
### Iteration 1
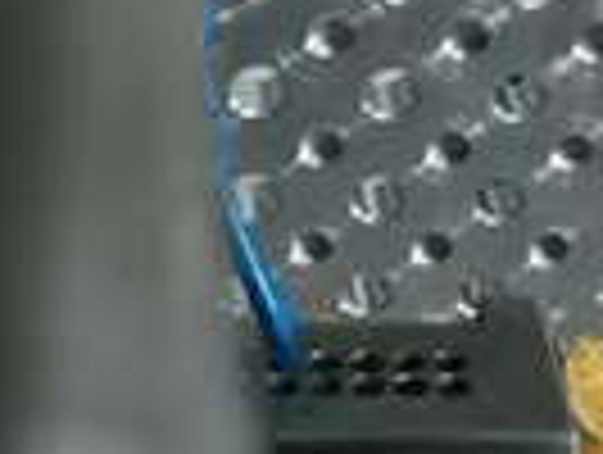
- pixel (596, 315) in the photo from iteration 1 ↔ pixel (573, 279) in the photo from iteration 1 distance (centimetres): 1.0

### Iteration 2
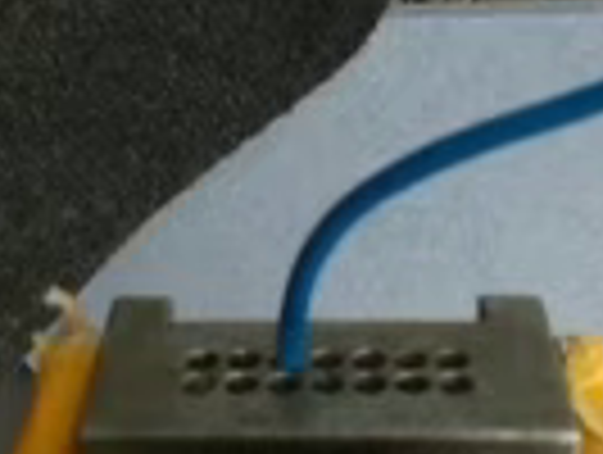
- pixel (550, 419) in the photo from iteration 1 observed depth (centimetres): 10.7
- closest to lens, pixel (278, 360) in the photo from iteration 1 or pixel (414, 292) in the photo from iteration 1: pixel (278, 360) in the photo from iteration 1
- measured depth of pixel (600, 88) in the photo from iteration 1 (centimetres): 20.8
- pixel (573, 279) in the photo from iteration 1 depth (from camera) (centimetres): 23.2
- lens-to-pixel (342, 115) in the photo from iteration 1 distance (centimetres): 20.7
